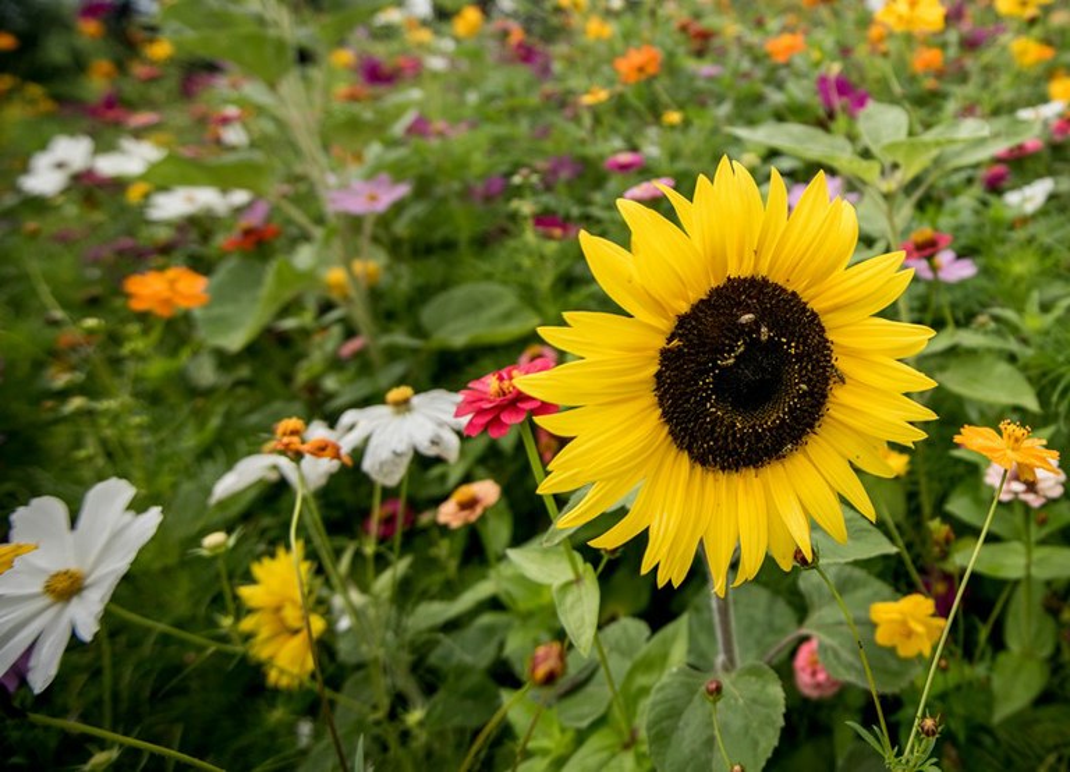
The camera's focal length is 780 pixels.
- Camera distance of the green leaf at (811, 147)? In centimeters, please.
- 36.0 centimeters
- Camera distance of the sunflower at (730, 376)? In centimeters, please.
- 27.0 centimeters
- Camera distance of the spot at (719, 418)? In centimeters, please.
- 27.1 centimeters
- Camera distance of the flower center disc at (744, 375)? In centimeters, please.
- 27.0 centimeters
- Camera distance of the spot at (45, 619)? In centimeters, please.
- 28.4 centimeters
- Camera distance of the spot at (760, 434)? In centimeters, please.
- 27.2 centimeters
